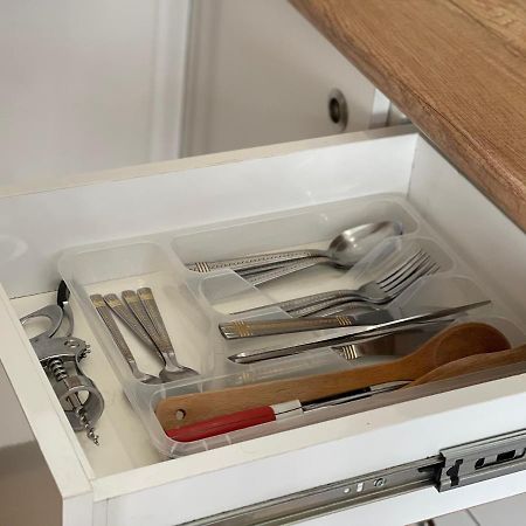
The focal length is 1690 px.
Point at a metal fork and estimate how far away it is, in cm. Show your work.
Location: (361, 293)
Edges: (235, 312), (438, 265)
Apparent size = sqrt((438 - 235)**2 + (312 - 265)**2) = 208 px
Physical size ~ 17.9 cm
Depth = focal length * physical size / apparent size = 1690 * 17.9 / 208 = 145.4 cm
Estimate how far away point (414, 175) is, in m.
1.562
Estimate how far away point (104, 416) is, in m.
1.301
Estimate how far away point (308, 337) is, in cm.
138.0
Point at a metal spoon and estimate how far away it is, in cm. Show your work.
Location: (333, 254)
Edges: (188, 268), (401, 233)
Apparent size = sqrt((401 - 188)**2 + (268 - 233)**2) = 216 px
Physical size ~ 19.2 cm
Depth = focal length * physical size / apparent size = 1690 * 19.2 / 216 = 150.2 cm
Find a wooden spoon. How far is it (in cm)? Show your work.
Location: (331, 382)
Edges: (159, 417), (506, 340)
Apparent size = sqrt((506 - 159)**2 + (417 - 340)**2) = 355 px
Physical size ~ 27.5 cm
Depth = focal length * physical size / apparent size = 1690 * 27.5 / 355 = 130.9 cm
